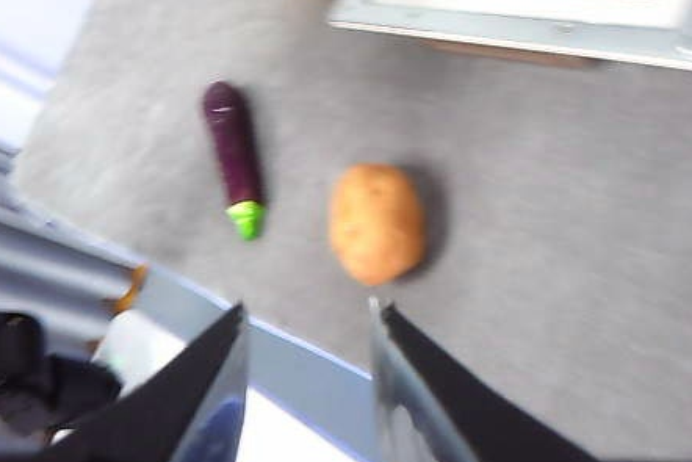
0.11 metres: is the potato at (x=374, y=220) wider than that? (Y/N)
N

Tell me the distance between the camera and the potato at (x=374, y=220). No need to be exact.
0.47 metres

